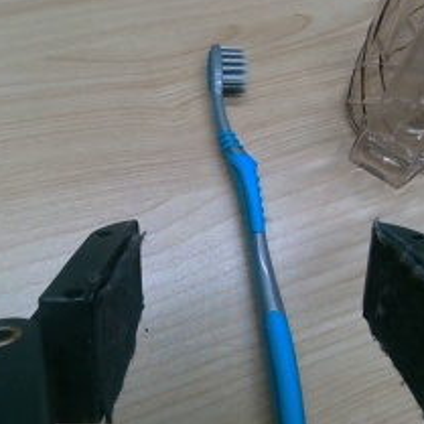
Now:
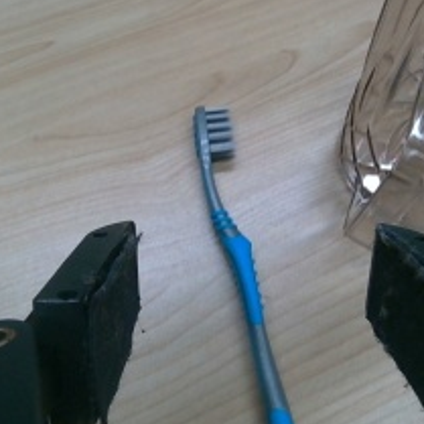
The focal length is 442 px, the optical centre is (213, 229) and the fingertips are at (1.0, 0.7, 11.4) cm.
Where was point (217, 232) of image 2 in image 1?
[224, 151]
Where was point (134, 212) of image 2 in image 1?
[142, 130]
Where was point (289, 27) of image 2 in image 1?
out of view
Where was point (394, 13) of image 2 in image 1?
out of view
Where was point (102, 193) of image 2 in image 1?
[111, 111]
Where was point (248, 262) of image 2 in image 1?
[253, 179]
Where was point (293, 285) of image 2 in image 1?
[294, 210]
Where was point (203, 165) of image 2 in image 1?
[215, 94]
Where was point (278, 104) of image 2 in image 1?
[290, 56]
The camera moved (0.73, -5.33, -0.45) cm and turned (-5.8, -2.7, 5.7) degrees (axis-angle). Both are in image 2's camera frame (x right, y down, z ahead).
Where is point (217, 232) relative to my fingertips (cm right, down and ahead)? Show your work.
Match in image 1: (224, 151)
Lens distortion: small
Without the rotation = (224, 151) rotated by (5.8, 2.7, -5.7) degrees = (235, 102)
Parallax in y = 102 − 232 = -130 px
Pixels from centre = 102 − 229 = -127 px
Depth = (focal length × move down − pixels from centre × move ahead) / parallax = (442 × (-5.33) − (-127) × (-0.45)) / (-130) = (-2355.86 − 57.15) / (-130) = -2413.01 / (-130) = 18.6 cm
Right of the camera = (x − centre x) × depth / focal length = (217 − 213) × 18.6 / 442 = 0.2 cm
Down from the camera = (y − centre y) × depth / focal length = (232 − 229) × 18.6 / 442 = 0.1 cm
Offset = (right, down, depth) − fingertips = (0.2, 0.1, 18.6) − (1.0, 0.7, 11.4) = (-0.8, -0.6, 7.2) cm
Is that point where the fingertips would close? no
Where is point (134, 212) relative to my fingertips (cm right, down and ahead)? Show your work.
Match in image 1: (142, 130)
Lens distortion: small
Without the rotation = (142, 130) rotated by (5.8, 2.7, -5.7) degrees = (150, 89)
Parallax in y = 89 − 212 = -123 px
Pixels from centre = 89 − 229 = -140 px
Depth = (focal length × move down − pixels from centre × move ahead) / parallax = (442 × (-5.33) − (-140) × (-0.45)) / (-123) = (-2355.86 − 63) / (-123) = -2418.86 / (-123) = 19.7 cm
Right of the camera = (x − centre x) × depth / focal length = (134 − 213) × 19.7 / 442 = -3.5 cm
Down from the camera = (y − centre y) × depth / focal length = (212 − 229) × 19.7 / 442 = -0.8 cm
Offset = (right, down, depth) − fingertips = (-3.5, -0.8, 19.7) − (1.0, 0.7, 11.4) = (-4.5, -1.5, 8.3) cm
Is that point where the fingertips would close? no
